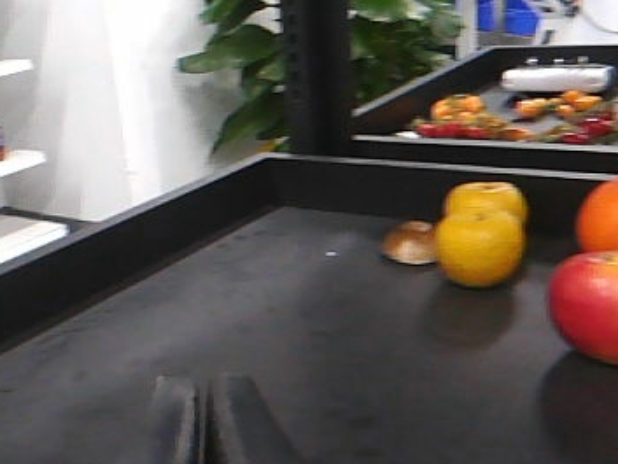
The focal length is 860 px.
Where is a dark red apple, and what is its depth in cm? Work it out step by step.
Location: (617, 303)
Edge pixels: (617, 251), (617, 365)
Size in the image = 365 - 251 = 114 px
Physical size ~ 8.9 cm
Depth = focal length * physical size / size in the image = 860 * 8.9 / 114 = 67.1 cm
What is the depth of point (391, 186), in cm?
108.1
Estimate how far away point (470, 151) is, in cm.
111.2
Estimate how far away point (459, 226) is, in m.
0.860
